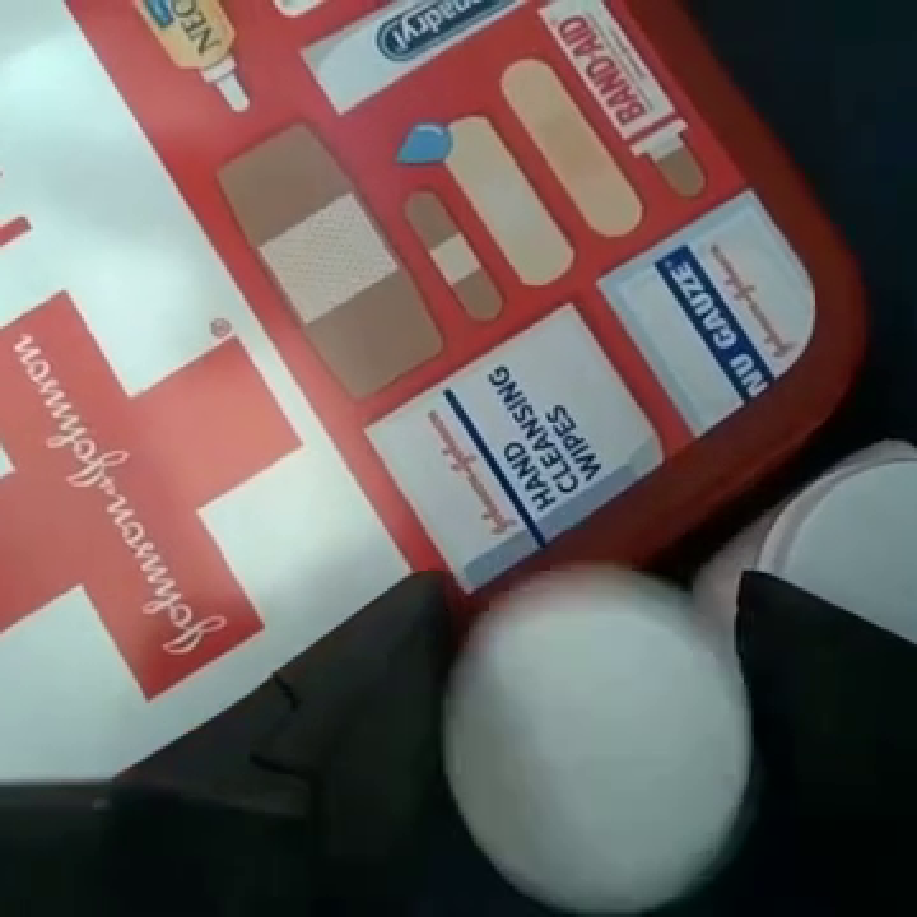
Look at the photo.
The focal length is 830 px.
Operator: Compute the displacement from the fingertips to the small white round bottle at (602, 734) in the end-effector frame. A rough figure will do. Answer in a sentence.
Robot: In the end effector's own frame, reaching the small white round bottle at (602, 734) takes a move of 0.00 meters left, 0.01 meters down and 0.02 meters back.
